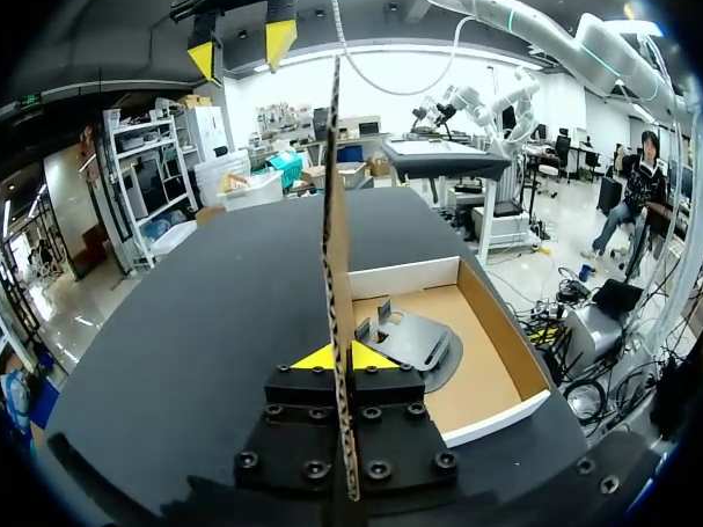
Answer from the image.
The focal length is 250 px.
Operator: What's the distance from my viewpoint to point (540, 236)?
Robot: 1.757 m
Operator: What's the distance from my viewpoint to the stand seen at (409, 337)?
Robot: 0.205 m
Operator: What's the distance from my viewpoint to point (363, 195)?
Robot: 0.658 m
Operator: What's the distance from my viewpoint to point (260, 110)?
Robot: 4.156 m
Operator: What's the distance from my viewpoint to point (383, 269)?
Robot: 0.273 m
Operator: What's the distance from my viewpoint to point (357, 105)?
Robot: 4.031 m
